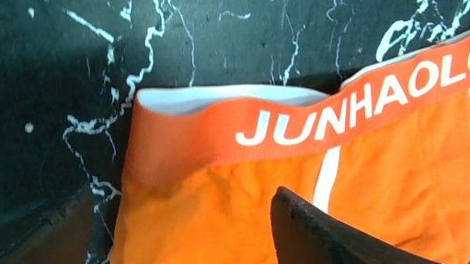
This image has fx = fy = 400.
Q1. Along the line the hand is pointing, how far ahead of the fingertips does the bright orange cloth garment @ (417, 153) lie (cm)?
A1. Something like 4.7 cm.

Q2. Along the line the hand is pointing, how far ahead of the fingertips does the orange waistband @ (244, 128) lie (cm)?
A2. Something like 2.7 cm.

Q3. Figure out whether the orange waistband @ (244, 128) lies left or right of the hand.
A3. Right, no doubt.

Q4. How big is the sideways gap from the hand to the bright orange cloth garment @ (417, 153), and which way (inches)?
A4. Looks like 4.8 in right.

